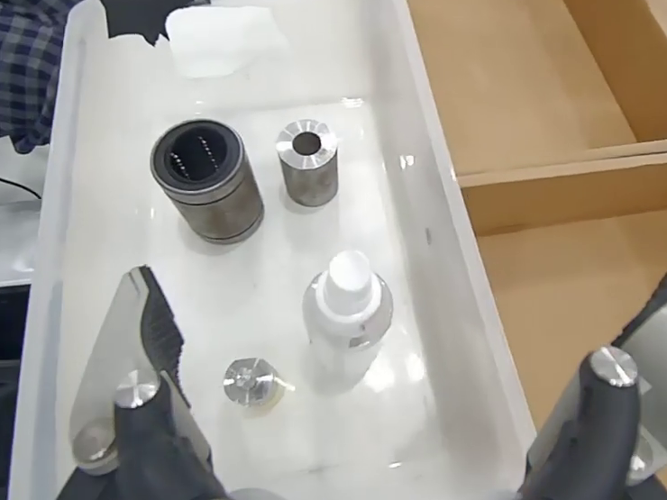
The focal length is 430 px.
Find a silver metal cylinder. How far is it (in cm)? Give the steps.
Position in the image: (198, 162)
Endpoints: (175, 127), (251, 233)
Apparent size = √((251 - 175)² + (233 - 127)²) = 130 px
True size ≈ 7.9 cm
Depth = focal length × true size / apparent size = 430 × 7.9 / 130 = 26.1 cm
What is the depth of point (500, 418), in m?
0.181
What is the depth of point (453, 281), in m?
0.218
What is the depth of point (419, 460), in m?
0.251
